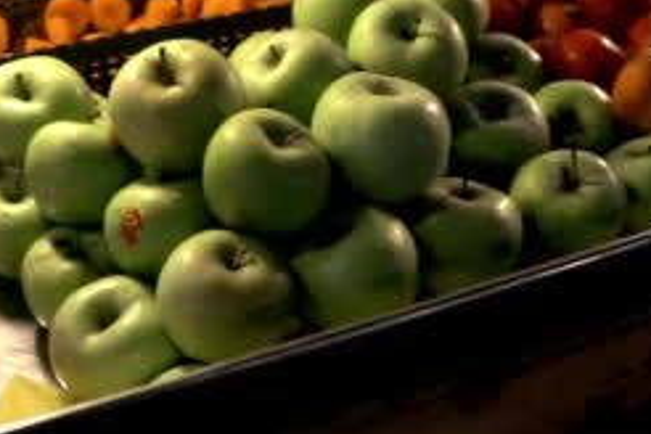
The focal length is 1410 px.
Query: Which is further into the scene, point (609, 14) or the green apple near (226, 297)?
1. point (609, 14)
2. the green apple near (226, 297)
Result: 1
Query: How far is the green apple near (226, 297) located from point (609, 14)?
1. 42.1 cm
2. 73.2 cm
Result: 1
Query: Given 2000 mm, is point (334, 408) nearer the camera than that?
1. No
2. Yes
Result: 2
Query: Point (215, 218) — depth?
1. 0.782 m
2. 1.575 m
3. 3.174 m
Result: 1
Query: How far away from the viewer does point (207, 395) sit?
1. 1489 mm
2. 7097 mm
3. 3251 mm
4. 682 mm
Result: 4
